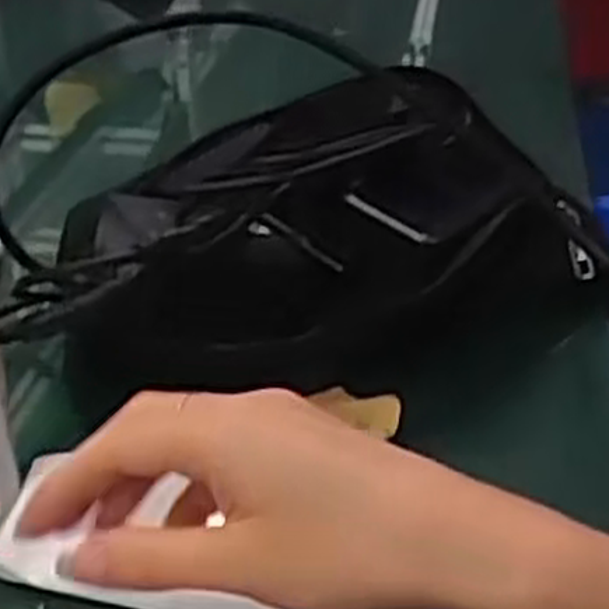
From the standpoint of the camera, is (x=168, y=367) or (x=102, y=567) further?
(x=168, y=367)

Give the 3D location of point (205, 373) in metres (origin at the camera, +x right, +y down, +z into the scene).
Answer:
(-0.043, 0.029, 0.480)

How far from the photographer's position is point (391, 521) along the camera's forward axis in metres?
0.30

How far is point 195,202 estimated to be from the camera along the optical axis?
0.51m

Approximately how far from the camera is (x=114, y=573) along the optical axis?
1.071 feet

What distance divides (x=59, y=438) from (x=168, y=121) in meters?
1.00

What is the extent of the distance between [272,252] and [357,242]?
39 millimetres

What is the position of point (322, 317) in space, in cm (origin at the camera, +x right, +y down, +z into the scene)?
(0.8, 0.5, 48.4)

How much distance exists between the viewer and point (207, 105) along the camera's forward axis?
1.50 metres

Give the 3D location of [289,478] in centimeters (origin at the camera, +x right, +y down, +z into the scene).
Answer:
(-0.4, 4.7, 30.3)

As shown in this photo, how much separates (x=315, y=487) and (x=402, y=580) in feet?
0.11

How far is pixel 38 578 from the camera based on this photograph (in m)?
0.39

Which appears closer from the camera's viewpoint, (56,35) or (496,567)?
(496,567)

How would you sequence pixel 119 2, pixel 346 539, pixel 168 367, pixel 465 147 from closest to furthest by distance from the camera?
pixel 346 539
pixel 168 367
pixel 465 147
pixel 119 2

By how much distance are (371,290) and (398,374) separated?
0.04 metres

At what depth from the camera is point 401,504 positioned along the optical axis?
0.30 m

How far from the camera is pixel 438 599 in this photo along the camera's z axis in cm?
29.8

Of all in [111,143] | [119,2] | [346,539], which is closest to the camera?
[346,539]

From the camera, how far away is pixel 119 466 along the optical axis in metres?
0.33

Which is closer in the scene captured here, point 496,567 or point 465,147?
point 496,567

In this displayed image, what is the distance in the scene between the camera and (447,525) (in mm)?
303

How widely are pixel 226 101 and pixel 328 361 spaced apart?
105.5 cm

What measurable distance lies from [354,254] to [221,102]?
3.413 feet
